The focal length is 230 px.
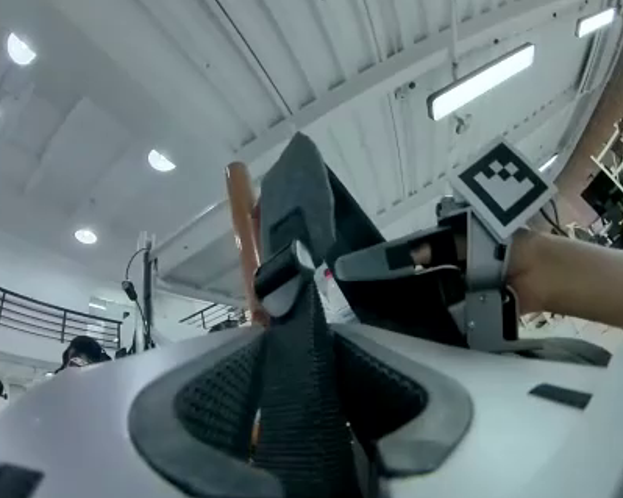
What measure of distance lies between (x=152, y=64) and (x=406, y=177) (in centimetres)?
265.9

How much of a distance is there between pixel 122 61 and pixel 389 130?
1974 millimetres

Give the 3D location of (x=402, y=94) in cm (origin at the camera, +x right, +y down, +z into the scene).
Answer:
(73.8, -120.6, 156.4)

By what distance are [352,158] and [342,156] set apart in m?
0.110

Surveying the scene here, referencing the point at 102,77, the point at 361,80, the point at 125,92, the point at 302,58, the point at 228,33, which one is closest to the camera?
the point at 102,77

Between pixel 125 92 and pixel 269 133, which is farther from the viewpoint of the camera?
pixel 269 133

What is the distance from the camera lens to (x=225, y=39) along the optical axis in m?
0.878

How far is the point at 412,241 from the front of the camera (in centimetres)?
18.5

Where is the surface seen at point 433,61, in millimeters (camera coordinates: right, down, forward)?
(841, -1224, 1184)

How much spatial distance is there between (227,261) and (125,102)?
2.987 feet

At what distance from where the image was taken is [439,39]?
114.2cm

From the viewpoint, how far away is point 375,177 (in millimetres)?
2385

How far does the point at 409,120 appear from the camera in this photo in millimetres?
1841

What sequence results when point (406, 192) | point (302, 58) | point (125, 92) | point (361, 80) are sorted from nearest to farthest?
point (125, 92), point (302, 58), point (361, 80), point (406, 192)

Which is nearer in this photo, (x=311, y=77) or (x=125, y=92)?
(x=125, y=92)

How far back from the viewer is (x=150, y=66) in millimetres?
826

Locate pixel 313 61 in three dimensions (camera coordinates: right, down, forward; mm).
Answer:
(19, -1124, 1152)

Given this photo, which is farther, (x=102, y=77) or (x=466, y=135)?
(x=466, y=135)

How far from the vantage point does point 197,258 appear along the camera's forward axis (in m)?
0.639

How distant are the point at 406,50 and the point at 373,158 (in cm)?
102.6

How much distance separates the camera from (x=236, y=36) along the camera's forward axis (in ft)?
2.892

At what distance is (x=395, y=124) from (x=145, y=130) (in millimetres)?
1889

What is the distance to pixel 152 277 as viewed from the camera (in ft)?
2.014
